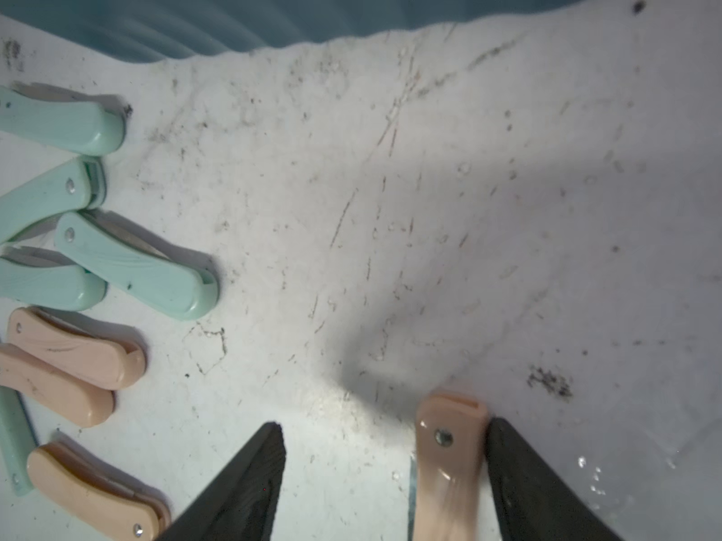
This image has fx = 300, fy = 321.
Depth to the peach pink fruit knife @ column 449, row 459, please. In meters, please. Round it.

0.09 m

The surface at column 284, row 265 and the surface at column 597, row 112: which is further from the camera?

the surface at column 284, row 265

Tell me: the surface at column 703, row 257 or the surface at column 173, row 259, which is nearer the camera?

the surface at column 703, row 257

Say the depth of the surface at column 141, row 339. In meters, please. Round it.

0.16 m

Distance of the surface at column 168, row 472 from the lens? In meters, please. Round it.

0.16 m

